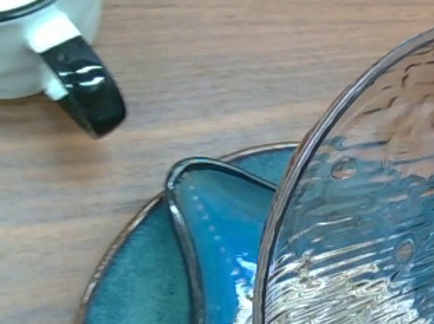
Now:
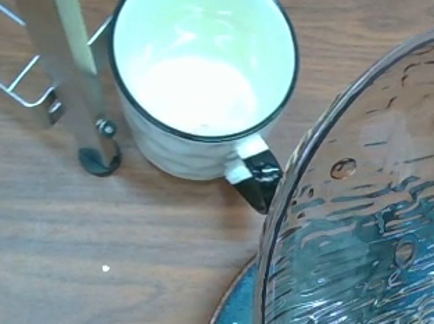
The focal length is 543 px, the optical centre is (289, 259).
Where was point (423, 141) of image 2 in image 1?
moved
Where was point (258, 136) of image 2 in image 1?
[58, 11]
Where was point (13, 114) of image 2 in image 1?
out of view
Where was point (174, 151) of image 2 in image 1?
out of view
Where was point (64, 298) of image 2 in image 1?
out of view
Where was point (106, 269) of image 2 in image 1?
out of view
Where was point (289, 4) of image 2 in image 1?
out of view
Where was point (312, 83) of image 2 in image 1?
out of view
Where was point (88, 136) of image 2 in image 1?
out of view
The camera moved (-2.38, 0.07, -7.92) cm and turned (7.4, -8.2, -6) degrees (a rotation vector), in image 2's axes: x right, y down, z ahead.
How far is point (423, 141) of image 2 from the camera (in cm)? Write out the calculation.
Match in image 1: it moved, so can't triangulate
Estimated depth ≈ 14.3 cm
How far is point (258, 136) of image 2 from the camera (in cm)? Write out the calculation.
Match in image 1: (58, 11)
Lens distortion: small
Corrected for the turn = (58, 11) rotated by (-7.4, 8.2, 6) degrees = (175, 84)
Disparity in x = 175 - 258 = -83 px
Pixels from centre = 175 - 289 = -114 px
Depth = (focal length × move right - pixels from centre × move ahead) / disparity = (543 × (-2.38) - (-114) × (-7.92)) / (-83) = (-1292.34 - 902.88) / (-83) = -2195.22 / (-83) = 26.4 cm
